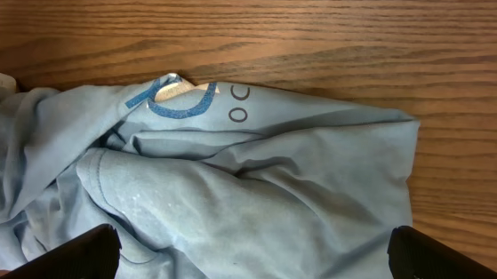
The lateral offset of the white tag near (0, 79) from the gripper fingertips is 23.6 cm left.
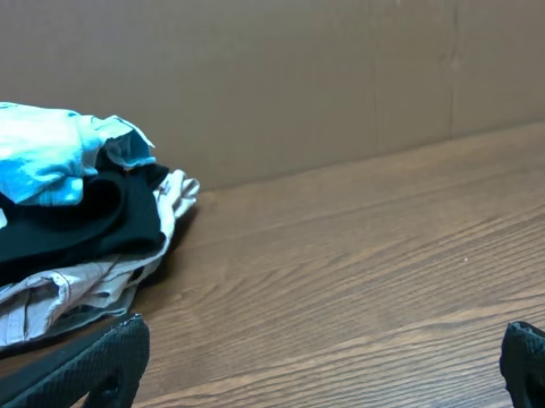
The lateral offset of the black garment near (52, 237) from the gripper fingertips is 21.8 cm left.
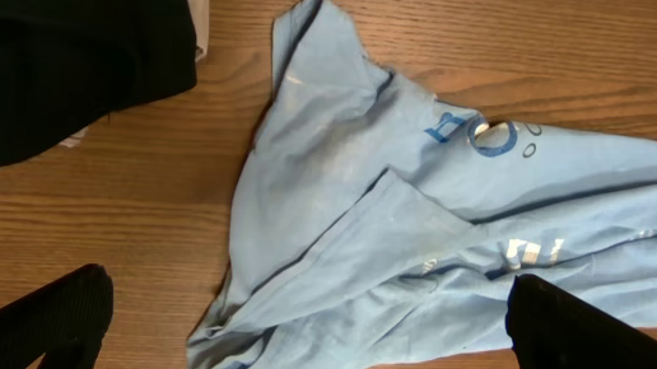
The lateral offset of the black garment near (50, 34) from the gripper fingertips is 11.2 cm left.
